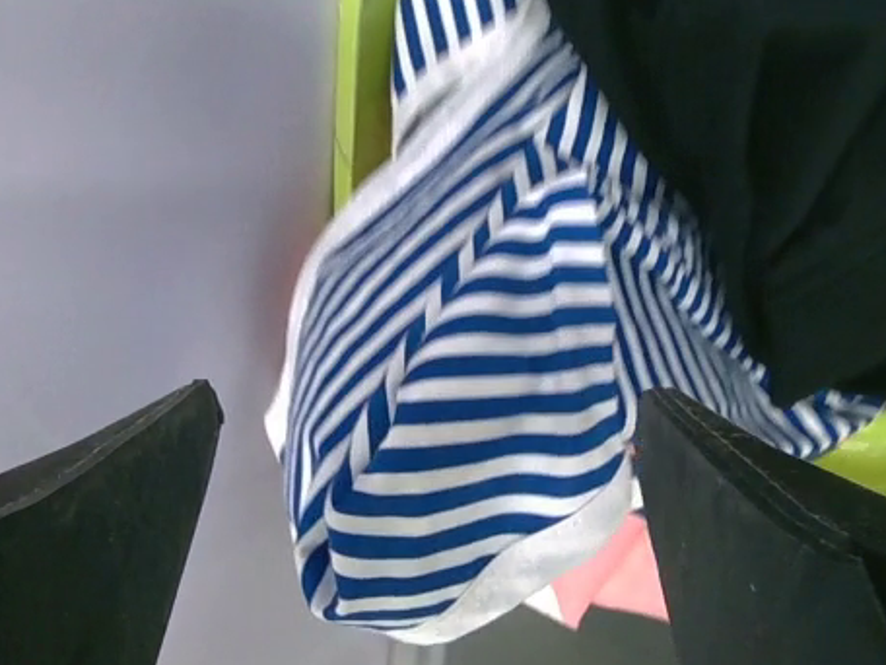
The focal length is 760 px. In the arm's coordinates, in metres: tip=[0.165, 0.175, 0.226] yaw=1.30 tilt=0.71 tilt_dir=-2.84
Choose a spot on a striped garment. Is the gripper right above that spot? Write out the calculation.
Striped garment: at (510, 280)
Where the gripper would land: (516, 336)
Error right in the image ≈ -0.004 m
Error up in the image ≈ 0.011 m
Image right, in the arm's axes = (cos(yaw), sin(yaw)) = (cos(1.30), sin(1.30)) = (0.267, 0.964)
Image up, in the arm's axes = (-sin(yaw), cos(yaw)) = (-0.964, 0.267)
Move = error right × image right + error up × image up = -0.004 × (0.267, 0.964) + 0.011 × (-0.964, 0.267) = (-0.012, -0.001) m
Goal = tip + move = (0.165, 0.175) + (-0.012, -0.001) = (0.153, 0.174) m
Distance to move = √((-0.012)² + (-0.001)²) = 0.012 m
Lined up (within 0.02 m)? 0.012 < 0.02, so yes
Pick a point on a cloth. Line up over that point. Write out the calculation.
Cloth: at (826, 28)
Where the gripper would land: (516, 336)
Error right in the image ≈ 0.062 m
Error up in the image ≈ 0.072 m
Image right, in the arm's axes = (cos(yaw), sin(yaw)) = (cos(1.30), sin(1.30)) = (0.267, 0.964)
Image up, in the arm's axes = (-sin(yaw), cos(yaw)) = (-0.964, 0.267)
Move = error right × image right + error up × image up = 0.062 × (0.267, 0.964) + 0.072 × (-0.964, 0.267) = (-0.053, 0.079) m
Goal = tip + move = (0.165, 0.175) + (-0.053, 0.079) = (0.112, 0.254) m
Distance to move = √((-0.053)² + 0.079²) = 0.095 m
Already lined up (within 0.02 m)? 0.095 ≥ 0.02, so no
